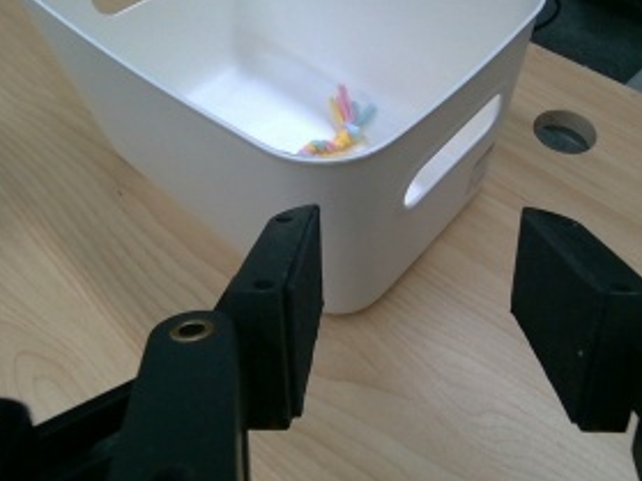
Quick one: pixel x=321, y=17 nearer the lens than pixel x=337, y=228?
=> No.
Relative to the camera, is pixel x=37, y=392 nearer than pixel x=498, y=199?
=> Yes.
What's the z-distance of pixel x=553, y=399 from the camera, in millimeters?
=> It's about 265 millimetres away.
